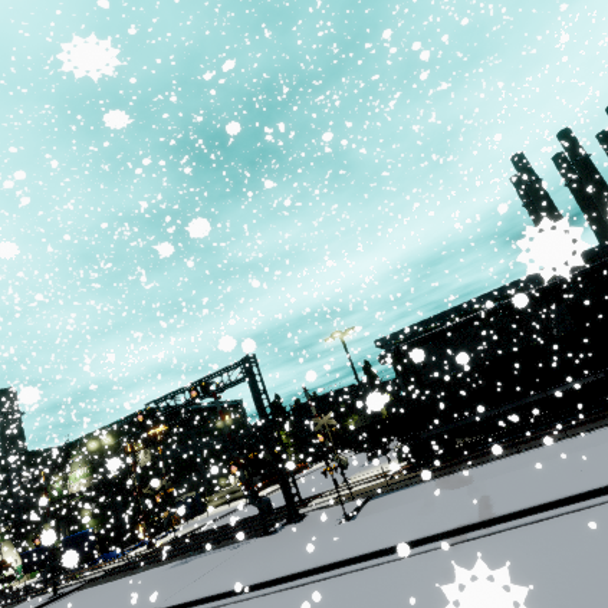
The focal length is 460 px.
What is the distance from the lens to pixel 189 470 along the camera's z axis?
207ft

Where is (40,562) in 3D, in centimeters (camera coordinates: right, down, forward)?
(-2457, 2416, 4252)

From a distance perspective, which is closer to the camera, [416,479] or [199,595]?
[199,595]

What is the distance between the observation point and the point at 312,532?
1880cm

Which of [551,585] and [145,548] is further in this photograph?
[145,548]

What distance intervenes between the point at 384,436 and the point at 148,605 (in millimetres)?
35548

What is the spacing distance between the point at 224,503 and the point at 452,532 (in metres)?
56.0

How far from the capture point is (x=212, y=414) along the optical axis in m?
73.4

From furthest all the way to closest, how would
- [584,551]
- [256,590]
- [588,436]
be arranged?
[588,436] > [256,590] > [584,551]

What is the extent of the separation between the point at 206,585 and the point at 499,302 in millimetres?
34765

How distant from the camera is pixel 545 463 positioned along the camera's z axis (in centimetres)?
1605

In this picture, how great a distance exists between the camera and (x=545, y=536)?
10.1 meters

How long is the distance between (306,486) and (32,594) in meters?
24.0

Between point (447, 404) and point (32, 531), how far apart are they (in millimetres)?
53713

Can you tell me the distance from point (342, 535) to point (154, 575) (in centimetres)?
1386

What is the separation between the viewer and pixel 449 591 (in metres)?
1.01

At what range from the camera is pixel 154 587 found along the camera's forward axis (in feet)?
68.8

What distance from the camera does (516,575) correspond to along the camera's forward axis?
8.69 metres

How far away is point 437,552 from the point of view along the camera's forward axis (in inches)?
458

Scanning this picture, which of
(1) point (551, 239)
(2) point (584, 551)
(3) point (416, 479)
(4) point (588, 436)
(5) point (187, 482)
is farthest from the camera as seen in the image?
(5) point (187, 482)

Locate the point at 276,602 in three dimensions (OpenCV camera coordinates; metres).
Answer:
(-0.74, 7.91, 12.20)

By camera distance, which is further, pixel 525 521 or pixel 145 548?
pixel 145 548

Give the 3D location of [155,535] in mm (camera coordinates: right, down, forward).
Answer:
(-16852, 26287, 51989)
